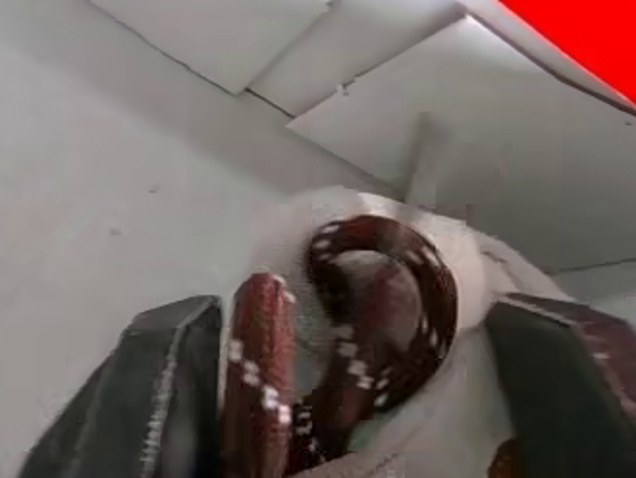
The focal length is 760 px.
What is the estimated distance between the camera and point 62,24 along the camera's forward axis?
144 mm

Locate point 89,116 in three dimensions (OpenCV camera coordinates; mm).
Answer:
(-43, -23, 143)

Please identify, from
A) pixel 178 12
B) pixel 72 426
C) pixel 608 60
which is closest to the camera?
pixel 72 426

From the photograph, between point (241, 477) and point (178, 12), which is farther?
point (178, 12)

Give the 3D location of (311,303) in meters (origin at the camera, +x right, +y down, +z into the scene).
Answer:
(-0.001, 0.009, 0.102)

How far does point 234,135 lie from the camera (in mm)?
159

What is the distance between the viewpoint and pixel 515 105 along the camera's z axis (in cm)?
12.9

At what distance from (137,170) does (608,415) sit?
10.1cm

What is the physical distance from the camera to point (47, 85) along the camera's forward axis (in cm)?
14.0

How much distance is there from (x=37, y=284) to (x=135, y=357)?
0.196ft

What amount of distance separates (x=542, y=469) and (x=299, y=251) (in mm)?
44

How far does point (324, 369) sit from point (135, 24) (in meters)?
0.090

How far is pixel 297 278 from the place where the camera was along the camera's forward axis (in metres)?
0.106

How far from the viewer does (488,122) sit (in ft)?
0.453

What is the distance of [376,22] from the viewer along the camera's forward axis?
126 millimetres

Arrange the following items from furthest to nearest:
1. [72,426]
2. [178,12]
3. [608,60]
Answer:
[178,12] → [608,60] → [72,426]

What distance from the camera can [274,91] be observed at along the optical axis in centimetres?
15.8

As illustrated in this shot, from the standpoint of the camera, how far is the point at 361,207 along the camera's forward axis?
0.111m

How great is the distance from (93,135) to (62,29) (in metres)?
0.021

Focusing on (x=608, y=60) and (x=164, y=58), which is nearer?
(x=608, y=60)

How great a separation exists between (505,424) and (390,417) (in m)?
0.015

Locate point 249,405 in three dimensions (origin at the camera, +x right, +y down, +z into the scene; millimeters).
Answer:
(-7, 18, 82)

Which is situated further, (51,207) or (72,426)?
(51,207)
